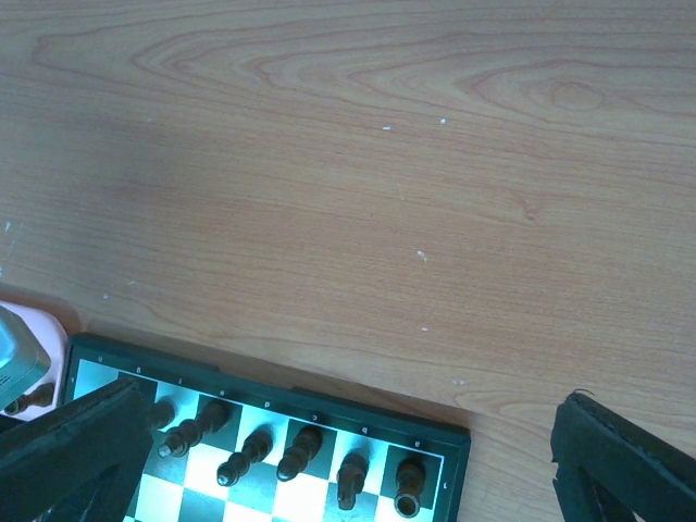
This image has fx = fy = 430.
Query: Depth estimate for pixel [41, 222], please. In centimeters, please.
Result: It's roughly 32.7 centimeters from the lens.
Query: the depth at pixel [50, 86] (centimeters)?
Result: The depth is 32.9 centimeters.
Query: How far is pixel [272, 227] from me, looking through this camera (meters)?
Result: Roughly 0.288 meters.
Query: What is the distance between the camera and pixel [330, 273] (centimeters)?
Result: Looks like 27.9 centimeters.
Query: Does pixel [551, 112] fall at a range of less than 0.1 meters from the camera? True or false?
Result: false
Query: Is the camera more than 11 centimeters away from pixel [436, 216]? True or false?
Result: true
